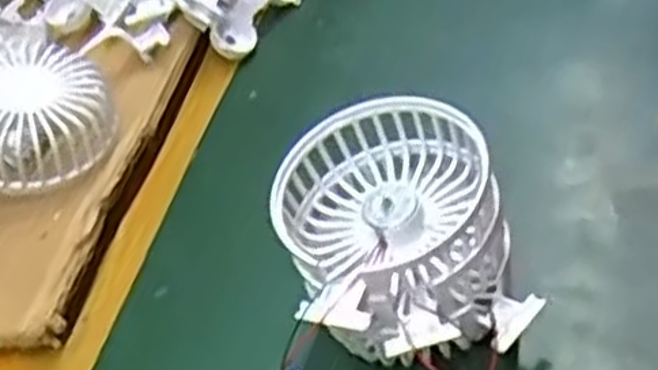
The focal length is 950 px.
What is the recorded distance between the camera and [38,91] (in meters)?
0.519

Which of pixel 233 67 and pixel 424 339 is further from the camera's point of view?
pixel 233 67

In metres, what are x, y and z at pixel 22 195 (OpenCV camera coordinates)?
(-0.160, 0.005, 0.509)

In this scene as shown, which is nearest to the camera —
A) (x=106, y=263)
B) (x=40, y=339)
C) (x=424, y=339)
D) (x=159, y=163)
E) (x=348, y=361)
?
(x=424, y=339)

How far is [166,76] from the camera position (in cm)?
58.5

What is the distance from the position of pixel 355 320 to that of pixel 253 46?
0.314 metres

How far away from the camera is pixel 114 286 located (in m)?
0.479

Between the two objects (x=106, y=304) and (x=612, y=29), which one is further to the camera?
(x=612, y=29)

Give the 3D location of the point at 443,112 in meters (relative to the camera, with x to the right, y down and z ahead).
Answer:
(0.048, -0.030, 0.393)

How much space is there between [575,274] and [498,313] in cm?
5.3

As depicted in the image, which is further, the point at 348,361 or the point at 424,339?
the point at 348,361

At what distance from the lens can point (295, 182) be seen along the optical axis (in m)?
0.404

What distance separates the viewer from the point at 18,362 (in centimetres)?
45.6

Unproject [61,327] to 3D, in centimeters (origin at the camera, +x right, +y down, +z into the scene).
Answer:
(-12.2, 6.5, 44.4)

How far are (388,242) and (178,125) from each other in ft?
0.719

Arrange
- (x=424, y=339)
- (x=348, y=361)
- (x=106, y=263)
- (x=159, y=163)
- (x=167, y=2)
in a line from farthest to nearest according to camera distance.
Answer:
(x=167, y=2) > (x=159, y=163) > (x=106, y=263) > (x=348, y=361) > (x=424, y=339)

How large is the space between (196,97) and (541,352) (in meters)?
0.279

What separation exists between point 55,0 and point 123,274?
0.239m

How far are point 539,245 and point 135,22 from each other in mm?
299

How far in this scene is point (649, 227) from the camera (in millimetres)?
427

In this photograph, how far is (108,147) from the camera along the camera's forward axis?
0.519m

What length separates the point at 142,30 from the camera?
0.588 m

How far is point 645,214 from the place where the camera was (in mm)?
436
